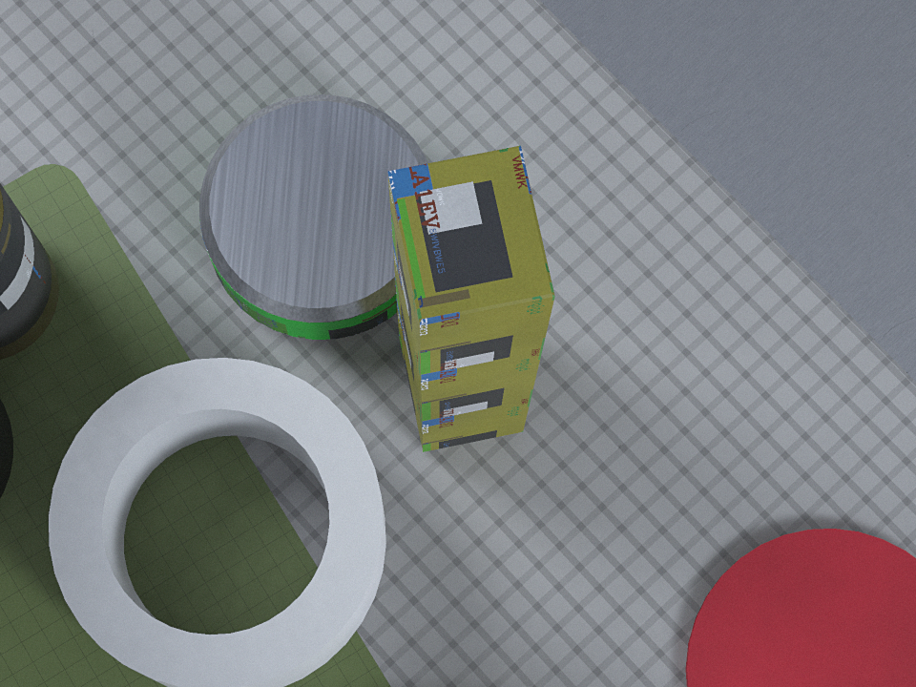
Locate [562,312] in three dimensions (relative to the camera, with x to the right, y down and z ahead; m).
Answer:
(0.039, -0.011, 0.730)

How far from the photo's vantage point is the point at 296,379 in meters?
0.674

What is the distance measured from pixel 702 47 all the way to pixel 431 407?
3.690ft

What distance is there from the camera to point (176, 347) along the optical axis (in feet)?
2.378

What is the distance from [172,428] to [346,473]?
0.213 ft

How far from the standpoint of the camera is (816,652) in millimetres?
698

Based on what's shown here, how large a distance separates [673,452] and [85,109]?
0.255 meters

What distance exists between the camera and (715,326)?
2.394 ft

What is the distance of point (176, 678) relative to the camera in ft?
2.132

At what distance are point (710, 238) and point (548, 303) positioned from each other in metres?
0.213

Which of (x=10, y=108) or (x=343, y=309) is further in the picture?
(x=10, y=108)

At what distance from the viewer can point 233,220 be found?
2.298ft

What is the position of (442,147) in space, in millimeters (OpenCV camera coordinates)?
(-6, -74, 745)

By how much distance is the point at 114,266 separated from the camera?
2.401 ft

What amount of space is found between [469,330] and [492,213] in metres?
0.035

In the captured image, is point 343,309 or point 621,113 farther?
point 621,113

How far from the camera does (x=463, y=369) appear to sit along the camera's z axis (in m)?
0.597

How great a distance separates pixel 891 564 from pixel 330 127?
0.254 m

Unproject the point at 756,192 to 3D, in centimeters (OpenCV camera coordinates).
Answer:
(25.3, -12.8, 168.0)

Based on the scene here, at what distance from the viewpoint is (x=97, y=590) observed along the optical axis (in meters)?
0.656

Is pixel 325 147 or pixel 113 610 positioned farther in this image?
pixel 325 147
